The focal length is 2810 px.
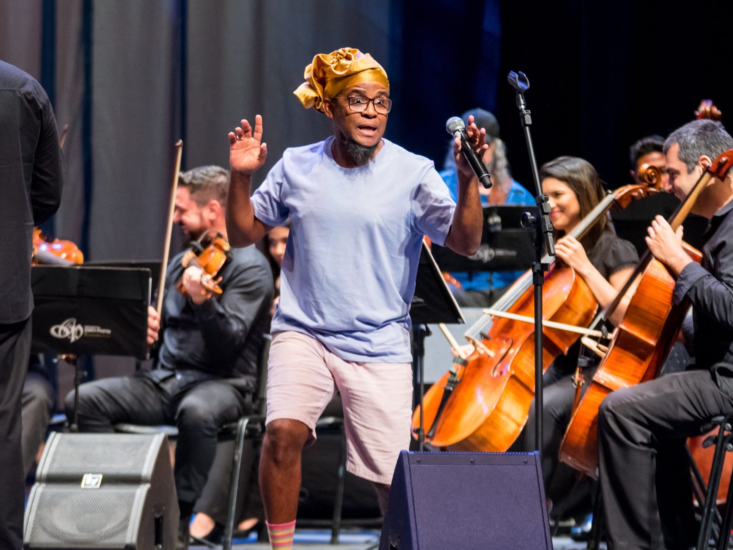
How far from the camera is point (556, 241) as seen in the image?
32.0 ft

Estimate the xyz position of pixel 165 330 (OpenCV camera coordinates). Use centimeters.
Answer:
(-84, 24, 1182)

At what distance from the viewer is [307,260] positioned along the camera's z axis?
25.9 feet

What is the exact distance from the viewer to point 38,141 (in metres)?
8.21

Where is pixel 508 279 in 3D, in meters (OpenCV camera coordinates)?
(0.67, 0.02, 13.28)

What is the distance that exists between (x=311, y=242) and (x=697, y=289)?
1.45 meters

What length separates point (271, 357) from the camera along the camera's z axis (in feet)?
26.1

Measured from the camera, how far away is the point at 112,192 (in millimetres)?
14431

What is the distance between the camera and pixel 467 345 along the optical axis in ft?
33.6

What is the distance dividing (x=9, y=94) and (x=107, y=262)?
10.9ft

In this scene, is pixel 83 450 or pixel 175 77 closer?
pixel 83 450

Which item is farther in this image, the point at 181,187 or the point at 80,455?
the point at 181,187

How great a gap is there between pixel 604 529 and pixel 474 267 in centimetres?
127

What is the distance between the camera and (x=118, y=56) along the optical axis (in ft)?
47.6

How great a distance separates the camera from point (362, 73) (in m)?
7.91

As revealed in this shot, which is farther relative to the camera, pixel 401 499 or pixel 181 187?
pixel 181 187

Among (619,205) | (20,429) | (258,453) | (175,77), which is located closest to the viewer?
(20,429)

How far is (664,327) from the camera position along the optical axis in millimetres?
9216

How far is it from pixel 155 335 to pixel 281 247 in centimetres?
168

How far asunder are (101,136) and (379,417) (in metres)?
6.86

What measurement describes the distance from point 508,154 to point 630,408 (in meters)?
6.29

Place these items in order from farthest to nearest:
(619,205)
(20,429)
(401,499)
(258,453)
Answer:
(258,453), (619,205), (20,429), (401,499)

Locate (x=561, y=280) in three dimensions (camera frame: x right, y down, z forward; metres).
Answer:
(0.68, 0.02, 9.82)
